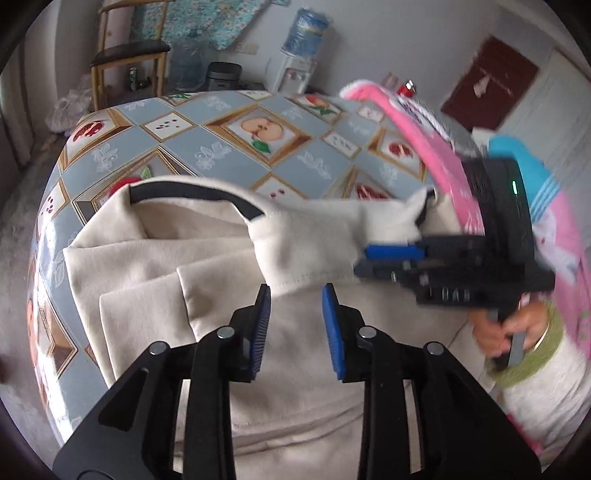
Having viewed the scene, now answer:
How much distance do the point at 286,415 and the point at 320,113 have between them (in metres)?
0.492

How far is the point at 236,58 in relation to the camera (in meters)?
1.288

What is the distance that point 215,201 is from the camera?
0.542ft

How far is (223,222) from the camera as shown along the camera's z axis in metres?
0.202

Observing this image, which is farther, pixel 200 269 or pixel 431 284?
pixel 200 269

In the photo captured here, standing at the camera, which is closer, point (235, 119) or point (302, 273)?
point (302, 273)

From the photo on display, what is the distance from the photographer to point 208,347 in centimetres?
6.8

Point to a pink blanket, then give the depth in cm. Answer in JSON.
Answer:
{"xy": [424, 140], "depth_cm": 49.7}

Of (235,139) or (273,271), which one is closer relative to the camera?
(273,271)

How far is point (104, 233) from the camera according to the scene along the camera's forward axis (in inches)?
5.59

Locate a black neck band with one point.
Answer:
(192,194)

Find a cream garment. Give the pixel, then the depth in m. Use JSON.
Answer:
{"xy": [207, 280], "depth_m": 0.153}

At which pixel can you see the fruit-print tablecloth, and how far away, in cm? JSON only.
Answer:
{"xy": [221, 147], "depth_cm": 27.1}

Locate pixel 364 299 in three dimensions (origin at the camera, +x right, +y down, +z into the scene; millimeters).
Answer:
(63, 61, 201)

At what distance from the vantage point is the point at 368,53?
1.496 meters

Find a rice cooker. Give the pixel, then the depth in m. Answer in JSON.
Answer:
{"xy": [221, 75], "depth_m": 1.101}

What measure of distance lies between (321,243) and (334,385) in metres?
0.115

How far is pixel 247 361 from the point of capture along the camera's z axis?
6.8 centimetres

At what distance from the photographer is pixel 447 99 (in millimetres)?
2107

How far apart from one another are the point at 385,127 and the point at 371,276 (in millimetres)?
433

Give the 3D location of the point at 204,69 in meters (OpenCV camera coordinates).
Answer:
(-0.632, -1.127, 1.153)

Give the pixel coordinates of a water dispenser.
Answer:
(299, 62)

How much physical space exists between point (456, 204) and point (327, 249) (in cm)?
39.9
